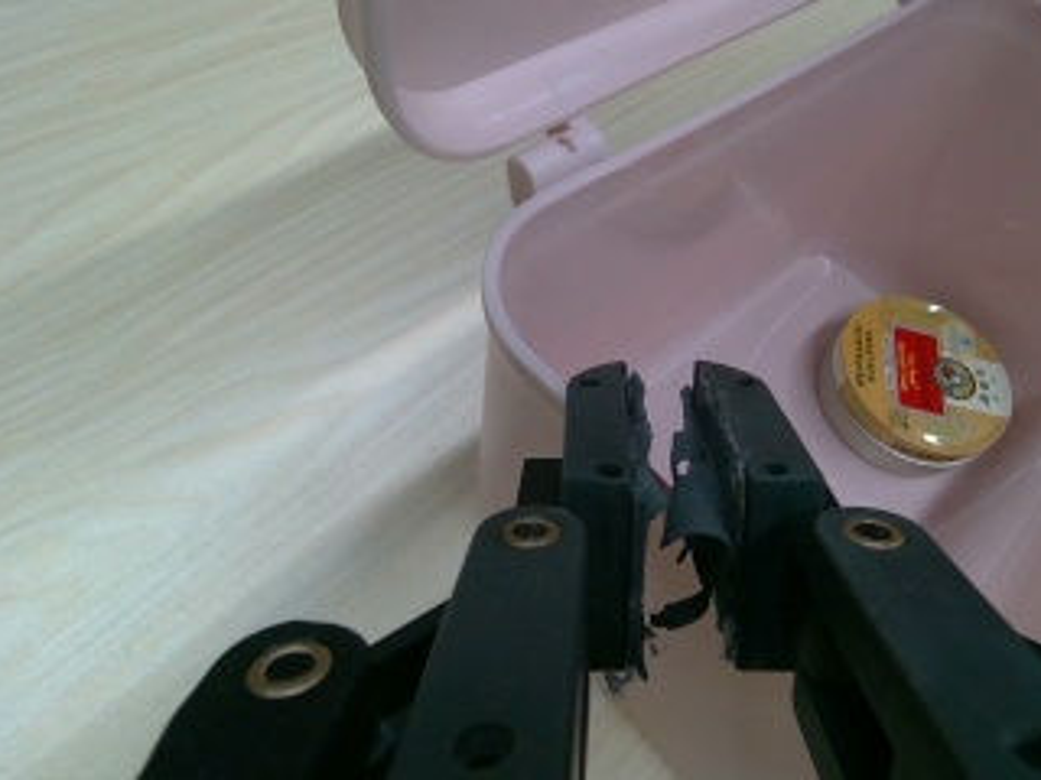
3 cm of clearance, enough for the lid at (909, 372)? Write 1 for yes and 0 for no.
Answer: 0
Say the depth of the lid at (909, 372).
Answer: 26.5 cm
